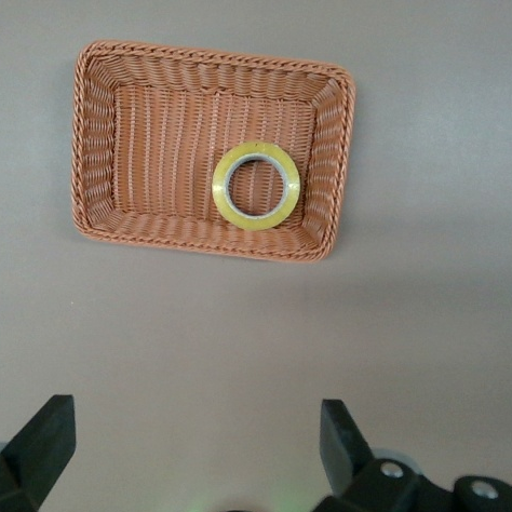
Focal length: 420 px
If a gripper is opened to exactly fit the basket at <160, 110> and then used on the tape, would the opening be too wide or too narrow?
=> too wide
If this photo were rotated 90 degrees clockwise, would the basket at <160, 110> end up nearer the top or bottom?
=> top
